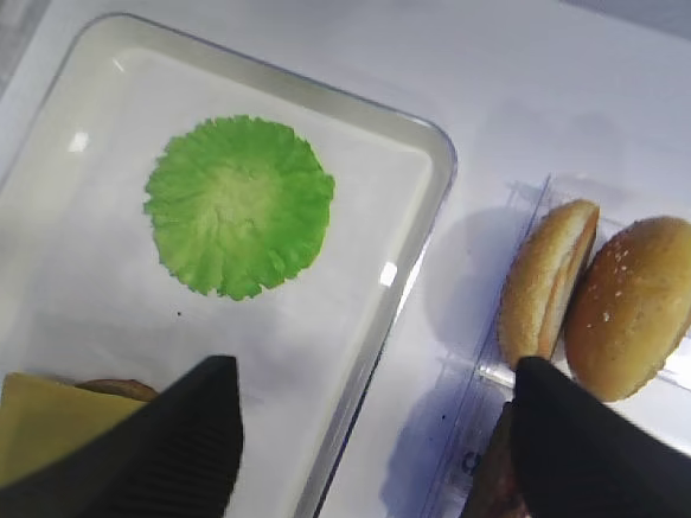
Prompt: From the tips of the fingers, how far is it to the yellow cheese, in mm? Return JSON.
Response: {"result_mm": 266}

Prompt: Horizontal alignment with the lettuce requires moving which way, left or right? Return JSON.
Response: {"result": "left"}

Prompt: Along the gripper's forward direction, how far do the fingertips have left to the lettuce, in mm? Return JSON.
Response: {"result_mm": 253}

